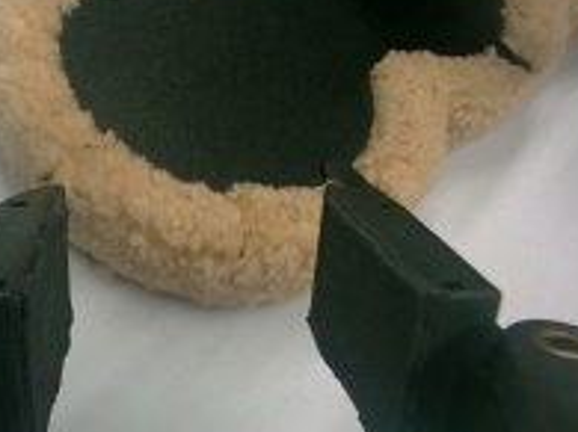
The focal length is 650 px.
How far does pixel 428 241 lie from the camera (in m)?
0.097

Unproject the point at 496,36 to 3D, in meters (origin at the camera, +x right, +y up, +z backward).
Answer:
(0.066, 0.058, -0.234)

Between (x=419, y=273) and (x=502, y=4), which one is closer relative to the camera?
(x=419, y=273)

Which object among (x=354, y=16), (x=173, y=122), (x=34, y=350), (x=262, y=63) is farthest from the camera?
(x=354, y=16)

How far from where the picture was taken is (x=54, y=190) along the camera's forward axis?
10.6 centimetres

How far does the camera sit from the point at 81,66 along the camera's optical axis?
0.164m

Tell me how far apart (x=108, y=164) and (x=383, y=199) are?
0.226 feet

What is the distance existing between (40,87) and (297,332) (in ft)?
0.306

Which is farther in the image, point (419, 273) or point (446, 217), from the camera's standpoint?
point (446, 217)

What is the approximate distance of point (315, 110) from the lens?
0.187 m

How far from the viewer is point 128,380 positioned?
15.1 cm

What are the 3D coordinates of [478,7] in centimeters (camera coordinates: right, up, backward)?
(6.2, 7.1, -24.4)

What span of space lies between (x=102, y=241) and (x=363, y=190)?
6.7cm

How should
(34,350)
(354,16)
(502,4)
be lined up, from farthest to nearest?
(502,4), (354,16), (34,350)

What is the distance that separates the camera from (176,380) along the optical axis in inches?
6.16

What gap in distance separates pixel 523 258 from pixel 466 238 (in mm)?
20

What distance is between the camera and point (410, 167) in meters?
0.182

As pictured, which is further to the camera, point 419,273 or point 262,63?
point 262,63

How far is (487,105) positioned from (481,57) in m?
0.019

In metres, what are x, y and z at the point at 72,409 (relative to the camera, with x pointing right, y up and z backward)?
(-0.050, -0.045, -0.142)

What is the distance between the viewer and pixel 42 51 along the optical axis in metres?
0.160

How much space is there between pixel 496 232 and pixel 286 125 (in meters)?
0.090

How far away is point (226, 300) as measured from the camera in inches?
6.39
